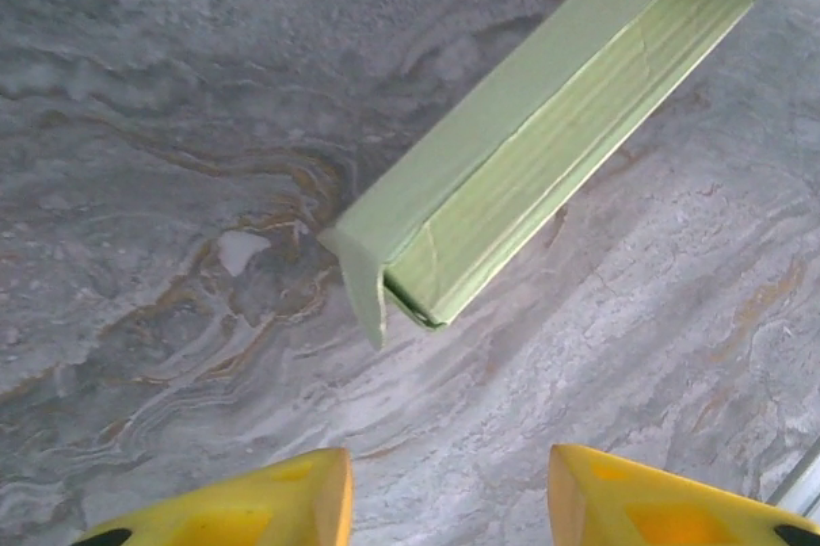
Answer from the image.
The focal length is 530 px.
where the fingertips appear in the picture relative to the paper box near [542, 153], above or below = below
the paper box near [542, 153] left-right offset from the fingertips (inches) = right: 1.0
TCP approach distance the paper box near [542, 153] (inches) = 3.0
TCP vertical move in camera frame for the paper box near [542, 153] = up
